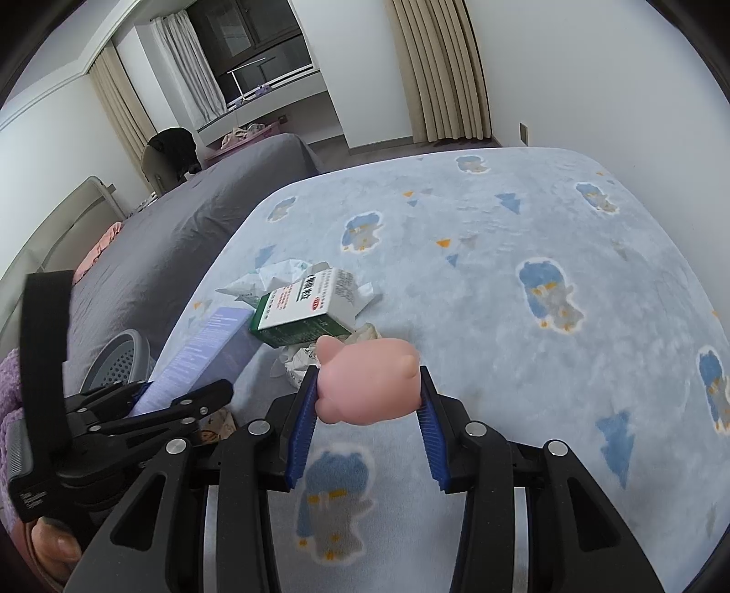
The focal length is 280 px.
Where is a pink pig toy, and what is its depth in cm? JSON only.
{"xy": [370, 392], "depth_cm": 9.3}
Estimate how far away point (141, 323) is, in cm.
48.7
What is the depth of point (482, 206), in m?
0.314
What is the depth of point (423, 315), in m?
0.235
